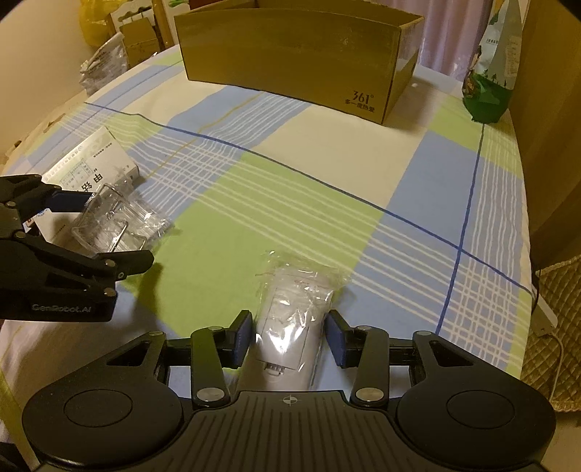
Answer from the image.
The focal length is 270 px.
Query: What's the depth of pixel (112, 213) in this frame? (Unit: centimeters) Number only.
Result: 19.2
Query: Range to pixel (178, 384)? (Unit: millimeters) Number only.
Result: 146
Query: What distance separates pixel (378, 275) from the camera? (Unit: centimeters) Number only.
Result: 19.0
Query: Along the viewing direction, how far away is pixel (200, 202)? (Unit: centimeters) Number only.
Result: 22.8
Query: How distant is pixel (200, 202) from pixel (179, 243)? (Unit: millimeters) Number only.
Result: 45
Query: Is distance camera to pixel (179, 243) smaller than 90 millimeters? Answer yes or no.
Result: No.
